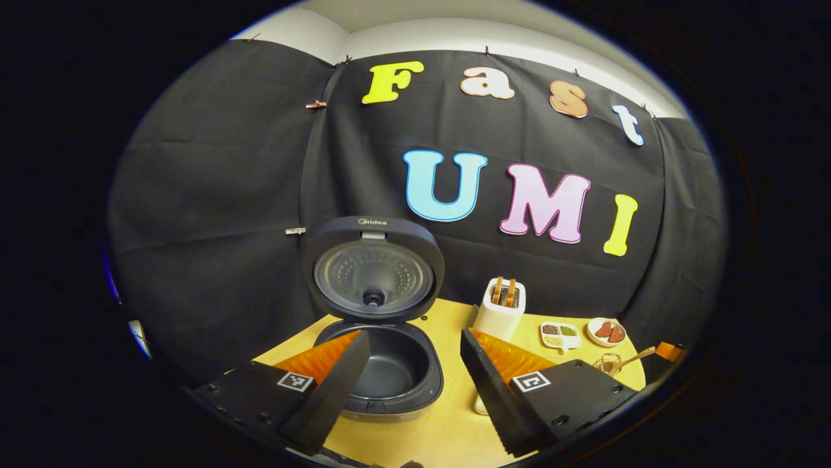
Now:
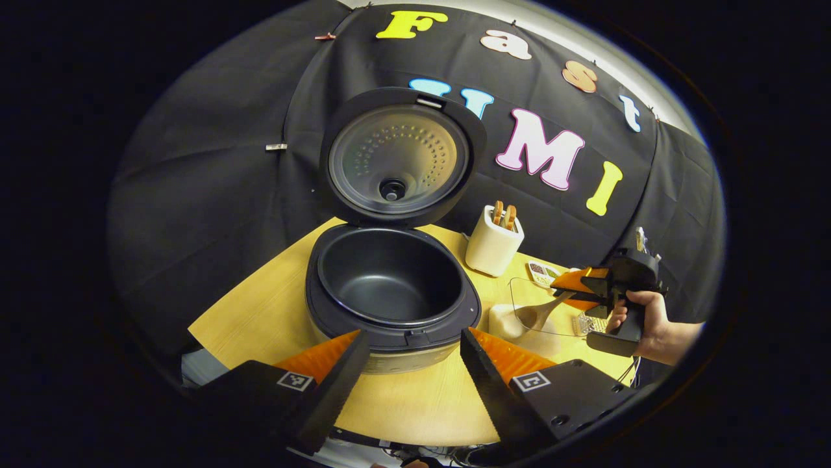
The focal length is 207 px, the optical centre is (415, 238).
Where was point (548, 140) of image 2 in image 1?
[551, 192]
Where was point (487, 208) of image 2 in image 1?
[491, 283]
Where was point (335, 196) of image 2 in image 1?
[327, 303]
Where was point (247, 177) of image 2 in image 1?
[272, 258]
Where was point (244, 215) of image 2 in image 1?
[273, 290]
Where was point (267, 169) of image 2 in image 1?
[290, 251]
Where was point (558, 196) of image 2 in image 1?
[570, 250]
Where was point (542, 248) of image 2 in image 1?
[561, 304]
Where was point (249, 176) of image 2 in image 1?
[273, 257]
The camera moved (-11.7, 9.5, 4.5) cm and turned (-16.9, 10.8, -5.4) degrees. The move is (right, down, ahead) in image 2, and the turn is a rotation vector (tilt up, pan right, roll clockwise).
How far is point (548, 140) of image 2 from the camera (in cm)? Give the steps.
In image 1: (551, 192)
Lens distortion: too large to triangulate
Depth by eye ≈ 62.7 cm
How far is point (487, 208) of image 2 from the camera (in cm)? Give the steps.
In image 1: (491, 283)
Lens distortion: too large to triangulate
Depth by eye ≈ 64.9 cm
